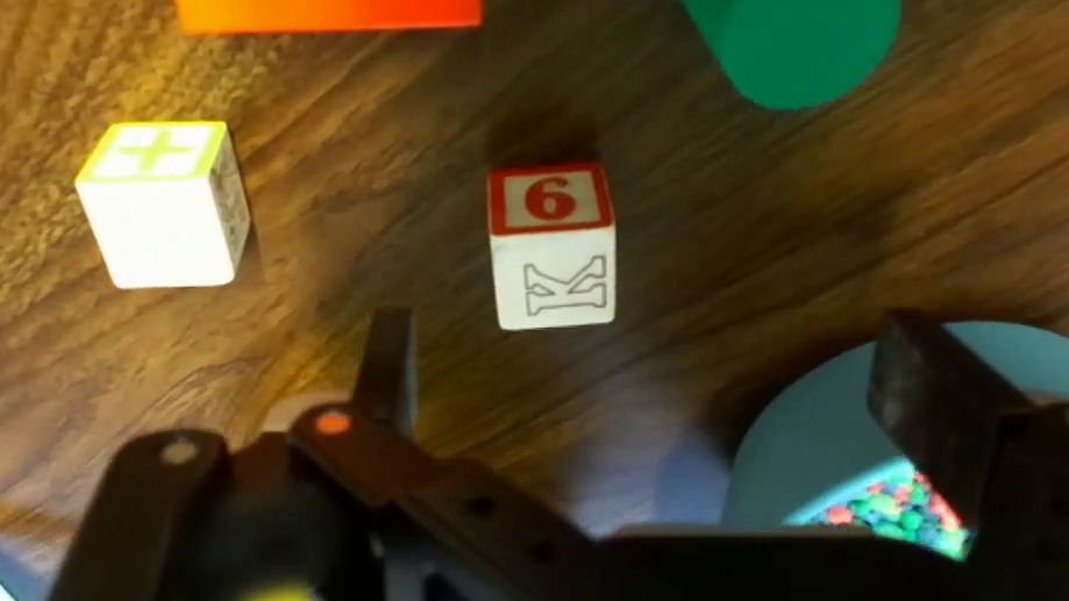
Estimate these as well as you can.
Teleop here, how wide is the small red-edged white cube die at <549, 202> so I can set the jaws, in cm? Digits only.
2.9
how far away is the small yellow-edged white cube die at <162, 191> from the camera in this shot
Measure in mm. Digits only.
191
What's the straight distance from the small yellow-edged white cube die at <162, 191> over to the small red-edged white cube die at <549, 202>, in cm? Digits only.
9.0
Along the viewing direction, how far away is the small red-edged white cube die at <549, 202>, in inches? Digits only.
8.2
